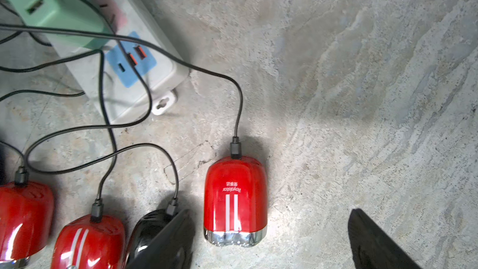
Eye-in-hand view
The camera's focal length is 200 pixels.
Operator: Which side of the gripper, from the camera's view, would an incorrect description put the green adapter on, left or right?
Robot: Right.
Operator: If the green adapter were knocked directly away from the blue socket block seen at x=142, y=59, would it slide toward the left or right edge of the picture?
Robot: Left.
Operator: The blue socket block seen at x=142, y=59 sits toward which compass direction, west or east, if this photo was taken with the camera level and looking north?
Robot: West.
